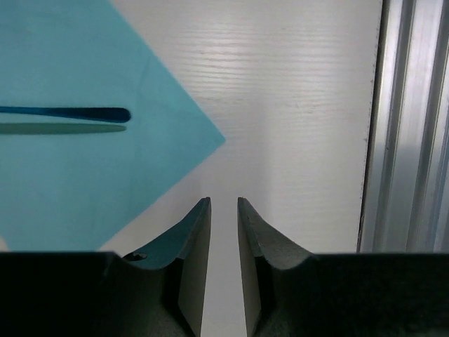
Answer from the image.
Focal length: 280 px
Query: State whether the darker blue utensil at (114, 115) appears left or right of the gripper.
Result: left
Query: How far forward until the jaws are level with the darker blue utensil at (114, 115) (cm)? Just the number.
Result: 8.2
